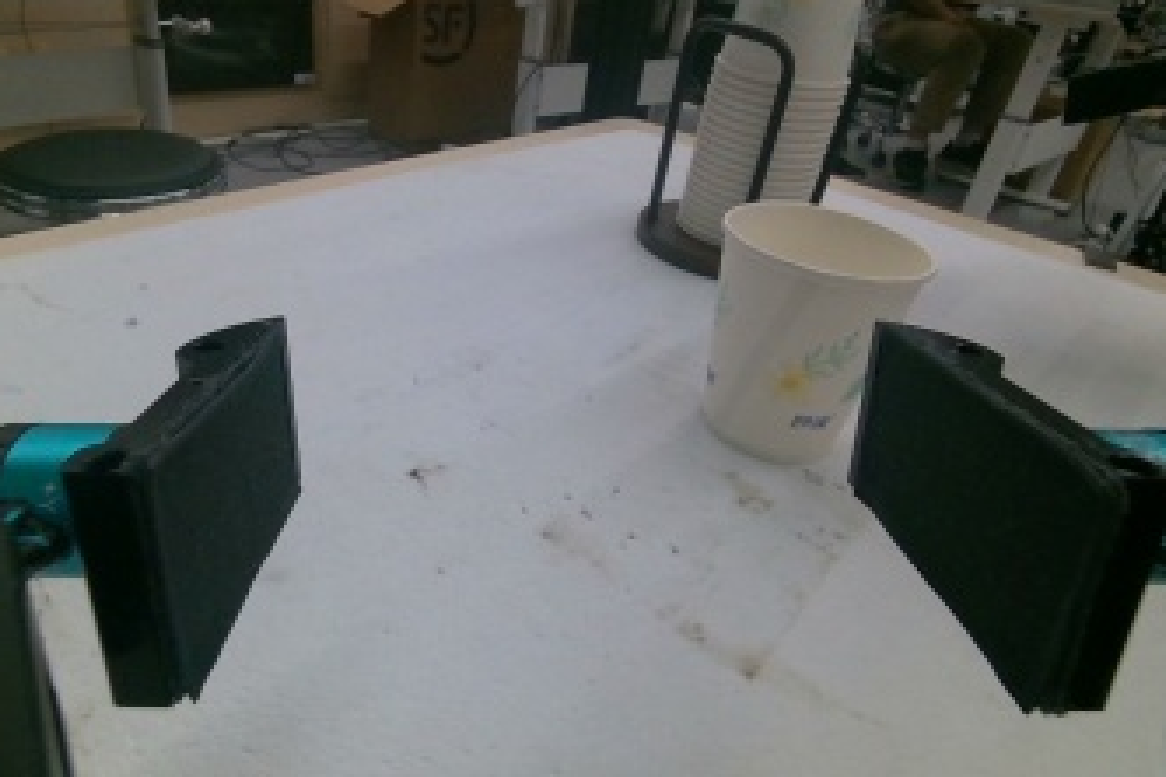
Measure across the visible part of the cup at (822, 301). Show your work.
Real size ≈ 9.8 cm
Edge pixels: (802, 461), (834, 211)
Size in pixels = √((834 − 802)² + (461 − 211)²) = 252 px
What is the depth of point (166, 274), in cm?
36.6
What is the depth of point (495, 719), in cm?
18.5
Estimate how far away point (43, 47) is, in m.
1.931
